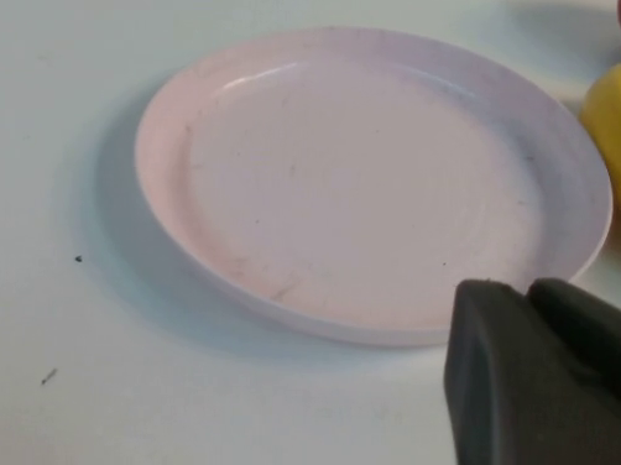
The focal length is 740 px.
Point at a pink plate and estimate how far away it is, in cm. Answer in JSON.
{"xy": [340, 173], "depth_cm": 32.0}
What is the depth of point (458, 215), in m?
0.301
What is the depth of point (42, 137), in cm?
34.1
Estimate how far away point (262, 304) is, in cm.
25.0
